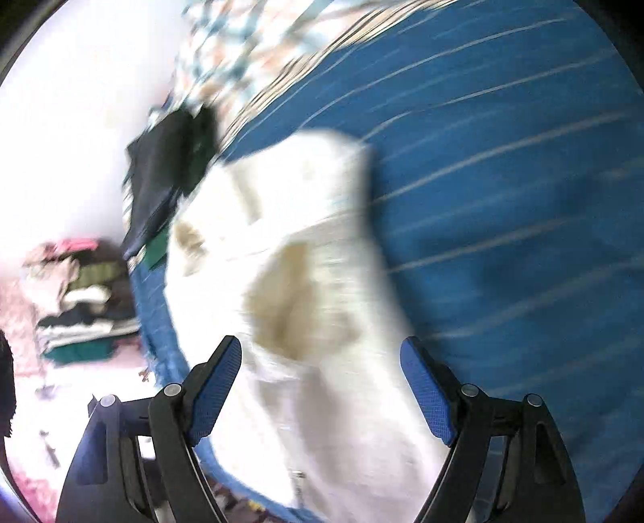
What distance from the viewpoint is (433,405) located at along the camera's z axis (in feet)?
0.224

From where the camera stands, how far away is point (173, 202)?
0.407 m

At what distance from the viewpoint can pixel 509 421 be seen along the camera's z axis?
4.7cm

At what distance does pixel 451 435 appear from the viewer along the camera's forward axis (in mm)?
51

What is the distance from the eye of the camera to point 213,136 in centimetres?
37.2

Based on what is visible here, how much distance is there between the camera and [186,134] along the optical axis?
0.370 m
